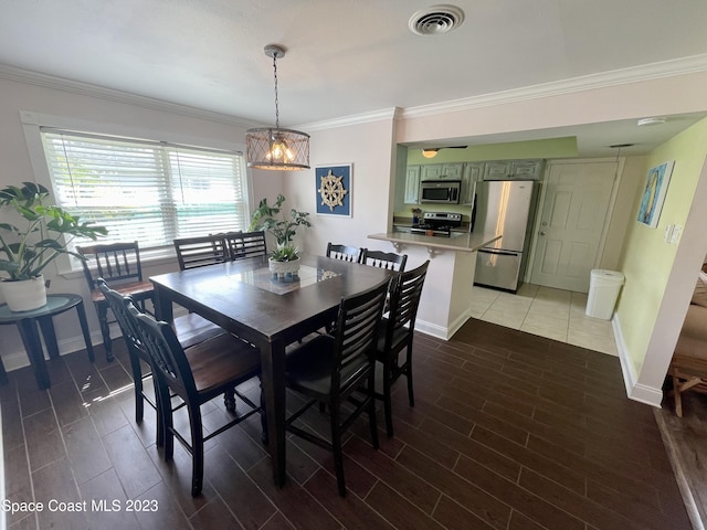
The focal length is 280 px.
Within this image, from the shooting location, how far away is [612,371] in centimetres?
247

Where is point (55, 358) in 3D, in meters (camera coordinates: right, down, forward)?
(-2.58, 0.81, 2.46)

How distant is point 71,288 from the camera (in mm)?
2596

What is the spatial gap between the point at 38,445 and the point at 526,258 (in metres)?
5.85

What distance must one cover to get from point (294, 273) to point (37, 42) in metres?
2.11

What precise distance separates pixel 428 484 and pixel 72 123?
3.78 metres

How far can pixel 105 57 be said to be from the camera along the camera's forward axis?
196 cm

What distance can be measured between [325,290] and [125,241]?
8.07ft

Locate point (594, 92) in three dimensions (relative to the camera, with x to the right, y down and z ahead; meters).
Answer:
(1.81, -1.30, 2.13)

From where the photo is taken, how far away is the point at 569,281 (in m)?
4.57

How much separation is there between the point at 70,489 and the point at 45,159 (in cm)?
247

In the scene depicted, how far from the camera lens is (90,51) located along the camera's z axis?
187 cm

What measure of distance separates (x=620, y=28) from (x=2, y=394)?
450 cm

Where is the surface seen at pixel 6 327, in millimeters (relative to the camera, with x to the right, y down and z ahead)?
(-2821, 507, 2305)

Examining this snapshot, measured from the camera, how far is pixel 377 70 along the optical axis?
208cm

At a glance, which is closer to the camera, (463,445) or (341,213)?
(463,445)

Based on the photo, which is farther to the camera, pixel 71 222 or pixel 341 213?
pixel 341 213

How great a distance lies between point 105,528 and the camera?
1.25 m

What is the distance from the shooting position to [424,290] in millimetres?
3076

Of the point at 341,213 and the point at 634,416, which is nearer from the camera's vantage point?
the point at 634,416

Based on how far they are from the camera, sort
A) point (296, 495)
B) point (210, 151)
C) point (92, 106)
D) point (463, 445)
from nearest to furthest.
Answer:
point (296, 495), point (463, 445), point (92, 106), point (210, 151)

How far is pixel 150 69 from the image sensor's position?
214 centimetres

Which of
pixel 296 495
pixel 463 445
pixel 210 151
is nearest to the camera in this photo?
pixel 296 495
